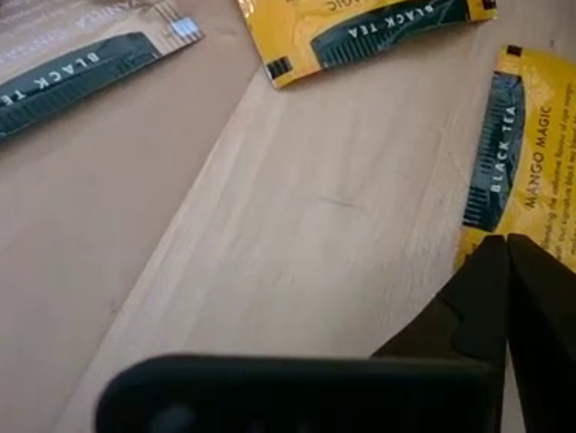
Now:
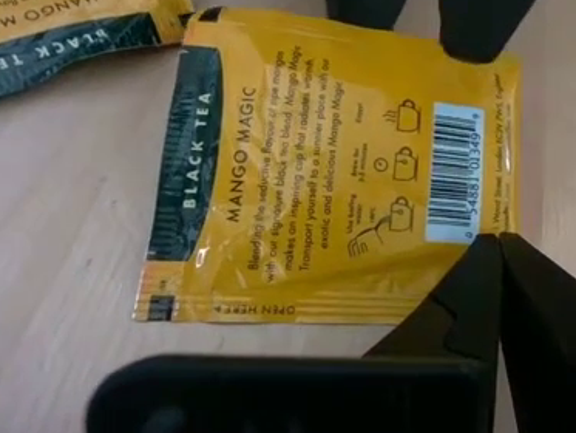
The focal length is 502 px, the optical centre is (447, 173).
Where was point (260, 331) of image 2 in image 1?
hidden
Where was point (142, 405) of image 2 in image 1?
on the gripper
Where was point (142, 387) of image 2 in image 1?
on the gripper
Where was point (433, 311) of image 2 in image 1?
on the gripper
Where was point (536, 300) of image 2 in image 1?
on the gripper
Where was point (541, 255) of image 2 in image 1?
on the gripper
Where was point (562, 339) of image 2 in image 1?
on the gripper
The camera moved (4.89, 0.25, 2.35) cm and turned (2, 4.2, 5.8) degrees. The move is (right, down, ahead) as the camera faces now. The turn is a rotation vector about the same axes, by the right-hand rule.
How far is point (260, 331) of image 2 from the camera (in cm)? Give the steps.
Match in image 1: hidden, so can't triangulate
Depth by eye ≈ 9.7 cm
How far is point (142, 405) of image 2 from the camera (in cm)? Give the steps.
Match in image 1: it moves with the camera, so can't triangulate
Depth by eye ≈ 3.5 cm
